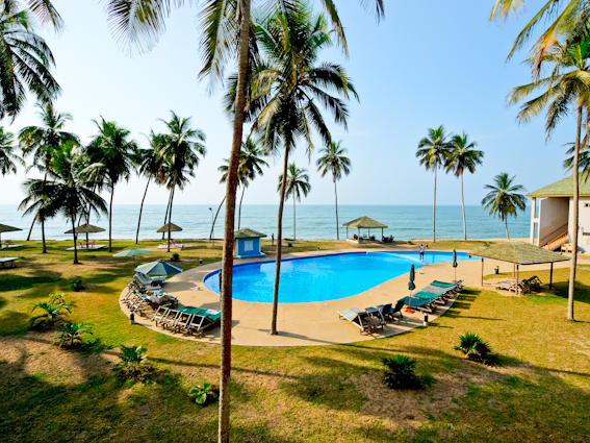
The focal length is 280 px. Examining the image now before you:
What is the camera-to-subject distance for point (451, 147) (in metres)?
34.7

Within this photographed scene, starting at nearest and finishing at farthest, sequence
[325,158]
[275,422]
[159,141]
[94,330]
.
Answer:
[275,422], [94,330], [159,141], [325,158]

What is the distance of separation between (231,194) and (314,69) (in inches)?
284

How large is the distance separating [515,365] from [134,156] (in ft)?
118

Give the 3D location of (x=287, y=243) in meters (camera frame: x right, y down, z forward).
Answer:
(-0.93, 3.04, 39.24)

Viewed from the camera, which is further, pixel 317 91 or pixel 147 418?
pixel 317 91

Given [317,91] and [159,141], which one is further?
[159,141]

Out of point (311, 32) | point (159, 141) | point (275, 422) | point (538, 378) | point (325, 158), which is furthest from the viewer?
point (325, 158)

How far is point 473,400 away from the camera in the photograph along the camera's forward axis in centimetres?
696

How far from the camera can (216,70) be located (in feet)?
20.3

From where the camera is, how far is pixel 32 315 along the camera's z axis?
13.1 m

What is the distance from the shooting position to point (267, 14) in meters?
6.18

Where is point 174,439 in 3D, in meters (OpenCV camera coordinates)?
(-2.50, 4.54, 5.99)

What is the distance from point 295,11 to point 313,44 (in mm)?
3811

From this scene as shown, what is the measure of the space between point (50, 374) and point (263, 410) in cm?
667

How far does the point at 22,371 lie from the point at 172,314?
195 inches

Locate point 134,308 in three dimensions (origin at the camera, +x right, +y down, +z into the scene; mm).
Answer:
(-7389, 3999, 13374)

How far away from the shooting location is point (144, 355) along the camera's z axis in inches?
369

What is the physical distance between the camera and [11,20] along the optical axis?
14165mm

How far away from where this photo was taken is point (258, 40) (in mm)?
9822

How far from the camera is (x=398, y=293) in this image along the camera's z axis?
1625cm

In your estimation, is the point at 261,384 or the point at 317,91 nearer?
the point at 261,384

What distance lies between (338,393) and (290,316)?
235 inches
